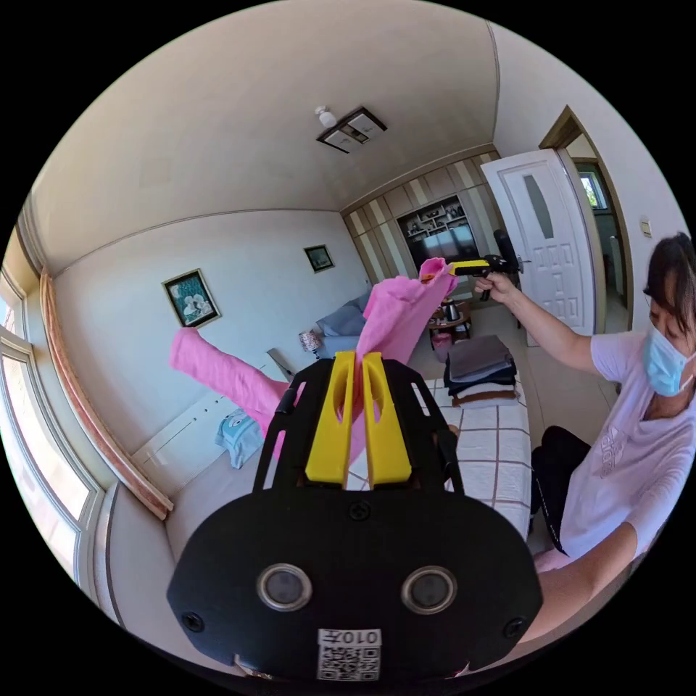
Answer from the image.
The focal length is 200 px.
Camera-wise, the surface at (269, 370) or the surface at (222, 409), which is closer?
the surface at (222, 409)
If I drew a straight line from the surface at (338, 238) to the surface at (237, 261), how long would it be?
2.28 m
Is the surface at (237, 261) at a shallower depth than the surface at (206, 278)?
no
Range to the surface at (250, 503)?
0.05 m
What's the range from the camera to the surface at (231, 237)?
2.07 m
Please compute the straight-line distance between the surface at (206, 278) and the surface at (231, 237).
0.68 m
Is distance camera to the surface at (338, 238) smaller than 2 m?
no
